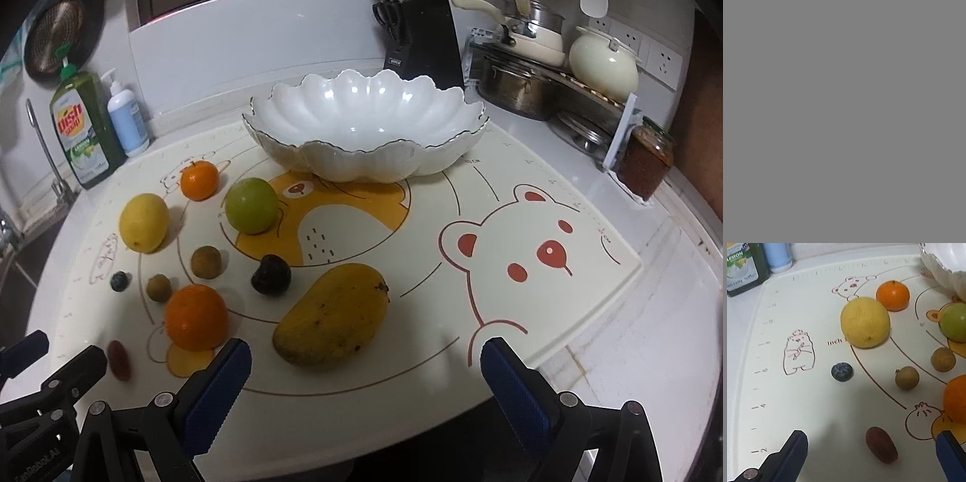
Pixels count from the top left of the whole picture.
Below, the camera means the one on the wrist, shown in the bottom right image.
**Question:** How wide is the reddish grape located at (881, 445) where the fingers would close on it?
**Answer:** 19 mm

